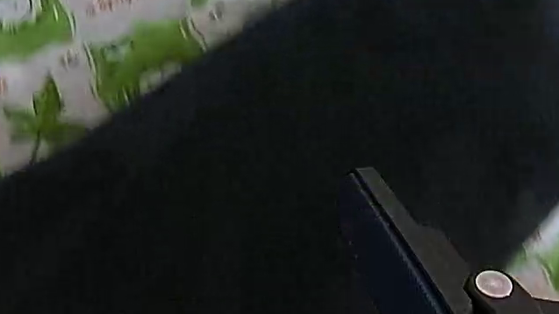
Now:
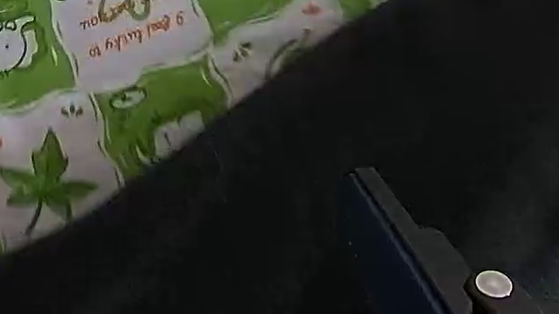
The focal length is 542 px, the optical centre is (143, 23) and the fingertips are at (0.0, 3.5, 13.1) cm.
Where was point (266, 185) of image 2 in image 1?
[232, 120]
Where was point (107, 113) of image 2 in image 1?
[99, 62]
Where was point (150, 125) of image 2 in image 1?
[136, 73]
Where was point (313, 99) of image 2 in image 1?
[281, 56]
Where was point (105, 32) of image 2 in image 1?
out of view
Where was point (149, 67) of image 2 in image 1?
[136, 25]
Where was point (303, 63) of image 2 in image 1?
[269, 23]
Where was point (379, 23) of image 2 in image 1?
out of view
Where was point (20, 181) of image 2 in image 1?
[22, 120]
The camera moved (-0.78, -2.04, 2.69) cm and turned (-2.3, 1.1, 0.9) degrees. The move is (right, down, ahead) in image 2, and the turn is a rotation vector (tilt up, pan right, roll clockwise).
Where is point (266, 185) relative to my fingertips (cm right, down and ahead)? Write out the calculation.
Match in image 1: (232, 120)
Lens distortion: small
Corrected for the turn = (232, 120) rotated by (2.3, -1.1, -0.9) degrees = (222, 96)
Disparity in y = 96 - 185 = -89 px
Pixels from centre = 96 - 23 = 73 px
Depth = (focal length × move down - pixels from centre × move ahead) / disparity = (542 × (-2.04) - 73 × 2.69) / (-89) = (-1105.68 - 196.37) / (-89) = -1302.05 / (-89) = 14.6 cm
Right of the camera ≈ 3.5 cm
Down from the camera ≈ 4.6 cm
From the fingertips = (right, down, depth) - fingertips = (3.5, 4.6, 14.6) - (0.0, 3.5, 13.1) = (3.5, 1.1, 1.5) cm
Is that point where the fingertips would close? maybe
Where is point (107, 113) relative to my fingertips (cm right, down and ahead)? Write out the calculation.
Match in image 1: (99, 62)
Lens distortion: small
Corrected for the turn = (99, 62) rotated by (2.3, -1.1, -0.9) degrees = (89, 41)
Disparity in y = 41 - 113 = -72 px
Pixels from centre = 41 - 23 = 18 px
Depth = (focal length × move down - pixels from centre × move ahead) / disparity = (542 × (-2.04) - 18 × 2.69) / (-72) = (-1105.68 - 48.42) / (-72) = -1154.1 / (-72) = 16.0 cm
Right of the camera = (x - centre x) × depth / focal length = (107 - 143) × 16.0 / 542 = -1.1 cm
Down from the camera = (y - centre y) × depth / focal length = (113 - 23) × 16.0 / 542 = 2.7 cm
From the fingertips = (right, down, depth) - fingertips = (-1.1, 2.7, 16.0) - (0.0, 3.5, 13.1) = (-1.1, -0.8, 2.9) cm
Is that point where the fingertips would close? no
